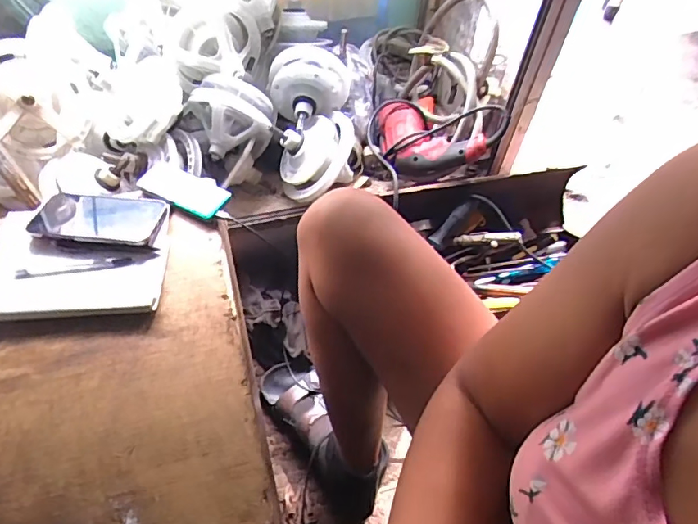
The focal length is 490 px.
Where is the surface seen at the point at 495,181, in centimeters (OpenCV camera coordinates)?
(25.2, -13.9, 84.5)

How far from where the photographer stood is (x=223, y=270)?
624mm

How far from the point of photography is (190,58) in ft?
2.687

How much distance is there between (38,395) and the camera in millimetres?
529

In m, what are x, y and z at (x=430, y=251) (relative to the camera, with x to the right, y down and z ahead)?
(0.091, -0.011, 0.548)

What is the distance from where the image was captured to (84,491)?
0.479m

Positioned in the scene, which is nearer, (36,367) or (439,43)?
(36,367)

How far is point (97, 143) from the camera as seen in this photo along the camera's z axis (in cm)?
82.2

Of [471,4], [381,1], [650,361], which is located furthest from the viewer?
[381,1]

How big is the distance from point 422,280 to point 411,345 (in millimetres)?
71

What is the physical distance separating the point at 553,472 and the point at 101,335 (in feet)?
1.635

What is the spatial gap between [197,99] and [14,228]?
0.336 metres

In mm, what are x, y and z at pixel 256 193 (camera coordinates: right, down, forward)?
(-168, -125, 896)

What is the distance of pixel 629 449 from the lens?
0.228m

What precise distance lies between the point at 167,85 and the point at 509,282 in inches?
26.35

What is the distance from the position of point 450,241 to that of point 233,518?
54.6 centimetres

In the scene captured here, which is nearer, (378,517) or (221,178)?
(378,517)

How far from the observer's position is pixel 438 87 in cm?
103.3

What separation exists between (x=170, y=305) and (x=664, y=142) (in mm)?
1389

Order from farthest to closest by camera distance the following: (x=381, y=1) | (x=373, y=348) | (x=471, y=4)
(x=381, y=1) > (x=471, y=4) > (x=373, y=348)

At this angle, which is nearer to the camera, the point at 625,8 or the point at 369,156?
the point at 369,156

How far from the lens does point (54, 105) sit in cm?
75.9

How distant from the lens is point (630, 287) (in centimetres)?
25.1
